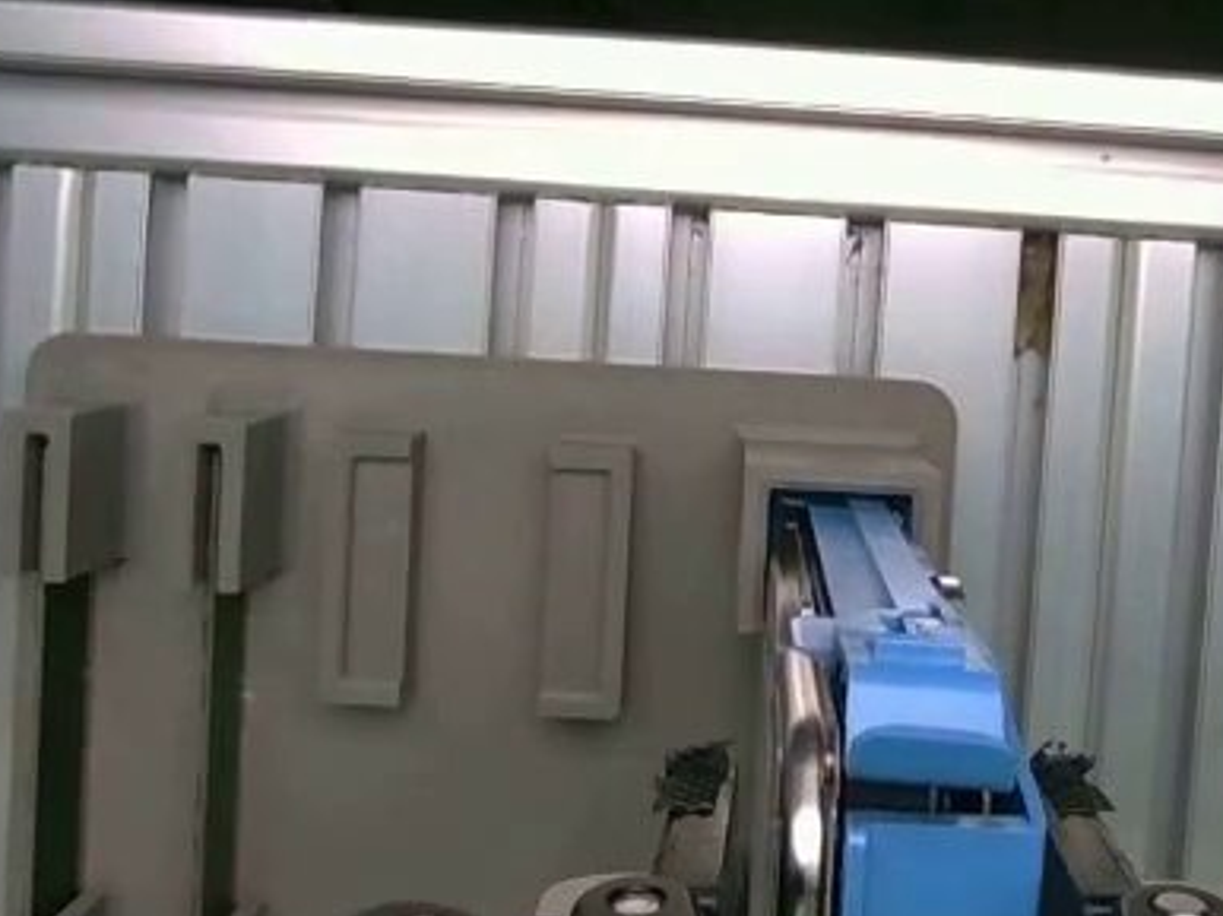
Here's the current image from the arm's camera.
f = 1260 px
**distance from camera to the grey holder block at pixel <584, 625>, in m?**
Estimated at 0.269 metres.

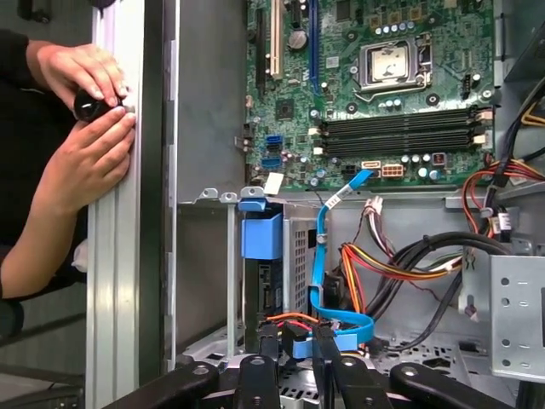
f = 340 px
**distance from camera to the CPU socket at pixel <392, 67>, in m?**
Estimated at 0.326 metres.

